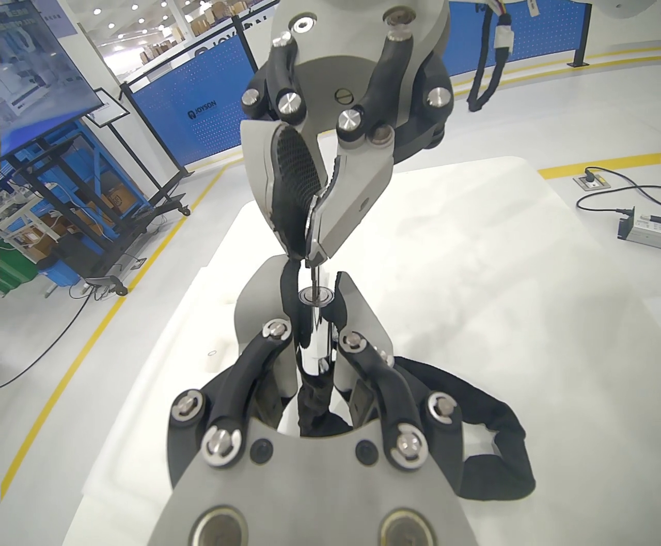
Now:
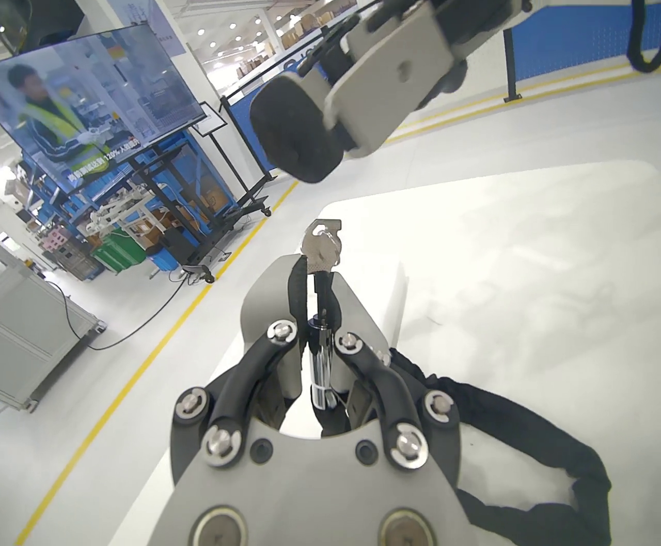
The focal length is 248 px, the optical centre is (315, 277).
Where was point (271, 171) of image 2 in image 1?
[187, 166]
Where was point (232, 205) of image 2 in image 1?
[143, 205]
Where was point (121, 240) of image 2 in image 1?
[4, 254]
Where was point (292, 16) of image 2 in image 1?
[202, 2]
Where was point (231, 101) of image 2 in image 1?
[134, 88]
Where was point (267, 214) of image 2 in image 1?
[186, 213]
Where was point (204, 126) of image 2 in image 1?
[101, 115]
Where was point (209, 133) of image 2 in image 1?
[108, 123]
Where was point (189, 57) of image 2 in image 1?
[81, 39]
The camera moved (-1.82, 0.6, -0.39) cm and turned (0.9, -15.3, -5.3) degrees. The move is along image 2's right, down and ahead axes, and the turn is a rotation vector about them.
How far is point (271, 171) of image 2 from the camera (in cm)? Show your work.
Match in image 1: (187, 166)
Lens distortion: small
Corrected for the turn = (187, 166) rotated by (-0.9, 15.3, 5.3) degrees = (272, 173)
Parallax in y = 173 - 171 = 2 px, too small to triangulate
Depth ≈ 356.2 cm
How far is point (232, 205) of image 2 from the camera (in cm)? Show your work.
Match in image 1: (143, 205)
Lens distortion: small
Corrected for the turn = (143, 205) rotated by (-0.9, 15.3, 5.3) degrees = (234, 207)
Parallax in x = 234 - 232 = 2 px, too small to triangulate
Depth ≈ 304.8 cm
